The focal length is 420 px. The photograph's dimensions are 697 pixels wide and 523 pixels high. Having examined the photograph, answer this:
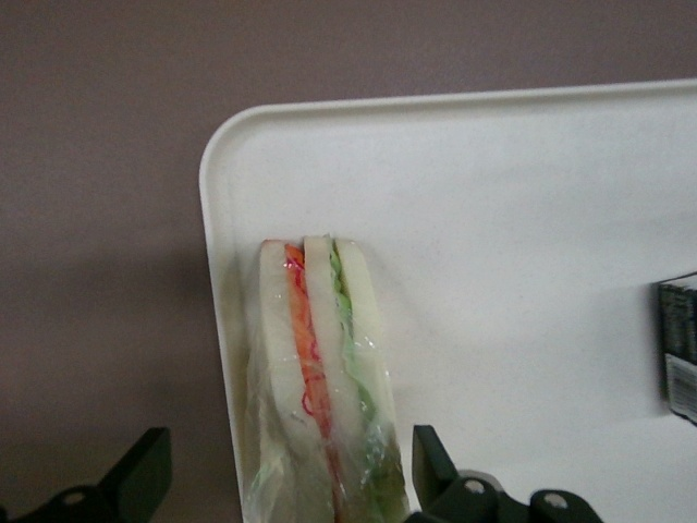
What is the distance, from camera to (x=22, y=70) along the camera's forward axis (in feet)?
0.64

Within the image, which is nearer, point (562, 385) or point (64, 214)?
point (64, 214)

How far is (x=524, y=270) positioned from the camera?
0.22m

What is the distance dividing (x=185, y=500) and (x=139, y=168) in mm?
178

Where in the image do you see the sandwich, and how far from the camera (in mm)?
[321,381], 156 mm

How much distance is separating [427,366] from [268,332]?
96 millimetres

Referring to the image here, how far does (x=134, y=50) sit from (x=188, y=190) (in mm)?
68

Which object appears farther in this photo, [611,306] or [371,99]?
[611,306]

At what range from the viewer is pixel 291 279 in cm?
18.3

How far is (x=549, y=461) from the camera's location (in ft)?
0.77

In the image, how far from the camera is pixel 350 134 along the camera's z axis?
0.20m

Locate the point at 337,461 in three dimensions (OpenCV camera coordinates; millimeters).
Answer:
(-5, 67, 145)

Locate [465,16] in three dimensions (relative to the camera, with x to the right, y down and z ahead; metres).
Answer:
(0.054, -0.119, 0.200)

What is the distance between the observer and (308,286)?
0.590 ft

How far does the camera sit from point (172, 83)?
0.20 meters

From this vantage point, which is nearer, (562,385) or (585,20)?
(585,20)

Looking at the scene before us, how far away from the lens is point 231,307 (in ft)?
0.69

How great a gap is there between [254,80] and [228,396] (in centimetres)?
15.5
